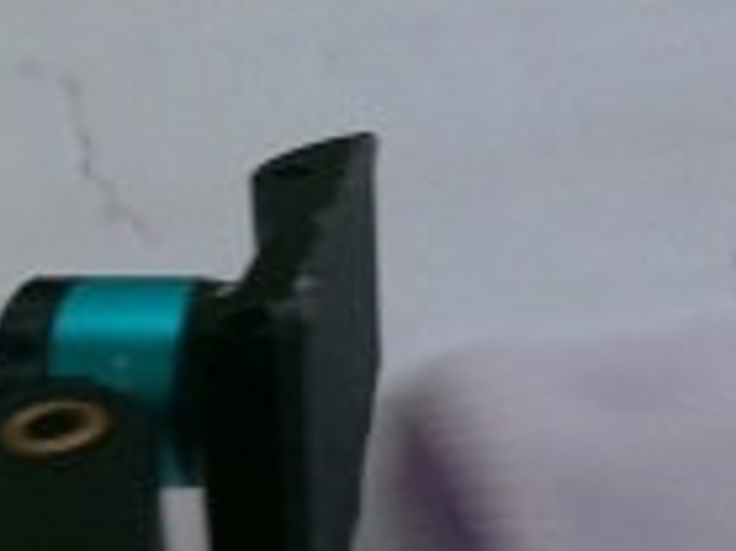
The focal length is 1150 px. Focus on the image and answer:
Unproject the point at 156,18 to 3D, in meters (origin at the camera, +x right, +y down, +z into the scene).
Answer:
(-0.039, -0.048, 0.216)

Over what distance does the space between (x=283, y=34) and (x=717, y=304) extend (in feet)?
0.311

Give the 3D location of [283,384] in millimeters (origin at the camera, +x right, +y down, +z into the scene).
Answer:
(-5, 7, 76)

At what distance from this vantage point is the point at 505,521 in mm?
166

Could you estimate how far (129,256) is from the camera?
0.184m

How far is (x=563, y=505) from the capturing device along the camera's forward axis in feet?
0.555

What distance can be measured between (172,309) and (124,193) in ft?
0.374

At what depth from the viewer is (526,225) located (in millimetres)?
199

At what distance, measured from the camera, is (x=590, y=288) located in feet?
0.636

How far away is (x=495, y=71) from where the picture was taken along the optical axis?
0.221 metres

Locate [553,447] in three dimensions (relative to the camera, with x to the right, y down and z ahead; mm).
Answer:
(28, 26, 174)

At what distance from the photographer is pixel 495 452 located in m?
0.173

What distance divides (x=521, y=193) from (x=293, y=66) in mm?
49

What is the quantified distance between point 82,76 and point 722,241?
0.117 meters

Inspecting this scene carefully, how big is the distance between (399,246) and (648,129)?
0.198 ft

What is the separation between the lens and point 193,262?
0.185 meters

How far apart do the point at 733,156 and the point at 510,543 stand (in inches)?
3.76

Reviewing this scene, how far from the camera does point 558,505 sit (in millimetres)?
169
